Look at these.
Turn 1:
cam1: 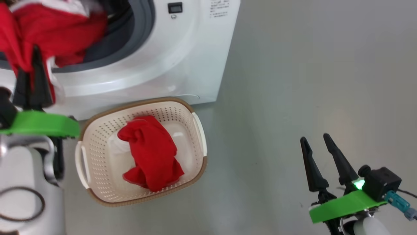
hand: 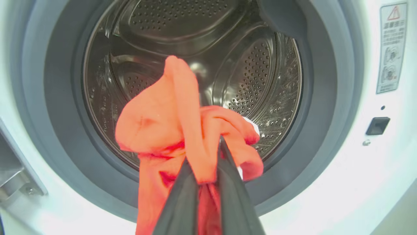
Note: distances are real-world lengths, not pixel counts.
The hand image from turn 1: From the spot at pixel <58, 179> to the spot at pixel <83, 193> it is 1.3 inches.
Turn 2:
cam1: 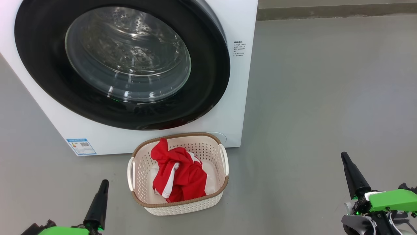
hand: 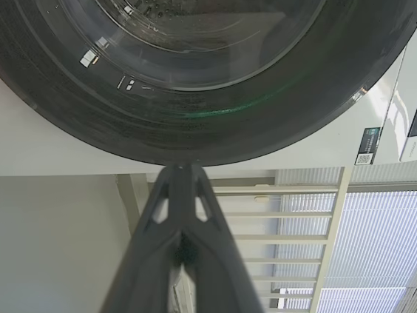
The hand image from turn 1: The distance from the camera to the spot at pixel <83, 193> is 7.0 inches.
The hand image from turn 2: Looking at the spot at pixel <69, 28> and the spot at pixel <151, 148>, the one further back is the spot at pixel <151, 148>.
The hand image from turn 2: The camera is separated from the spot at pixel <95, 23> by 15.6 inches.
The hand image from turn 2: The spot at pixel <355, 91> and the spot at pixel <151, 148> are 9.3 inches apart.
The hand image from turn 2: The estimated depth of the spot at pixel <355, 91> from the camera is 15.2 inches.
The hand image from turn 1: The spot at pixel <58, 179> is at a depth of 6.4 inches.
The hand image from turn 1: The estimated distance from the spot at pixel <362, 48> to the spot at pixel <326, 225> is 8.8 inches.
